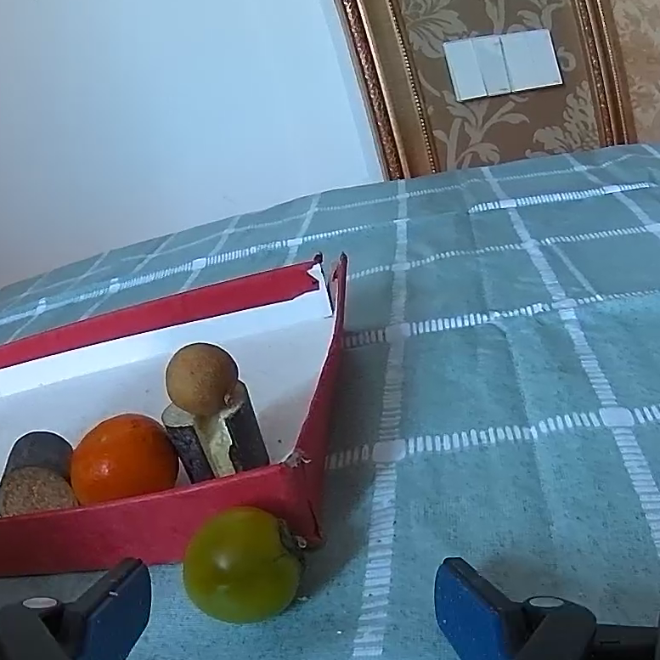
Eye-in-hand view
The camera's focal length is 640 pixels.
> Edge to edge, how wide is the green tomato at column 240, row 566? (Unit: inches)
1.3
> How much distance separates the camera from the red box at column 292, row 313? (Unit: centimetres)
35.7
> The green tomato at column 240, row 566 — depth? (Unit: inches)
6.7
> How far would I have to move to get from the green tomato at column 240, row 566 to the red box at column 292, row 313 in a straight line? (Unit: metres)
0.212
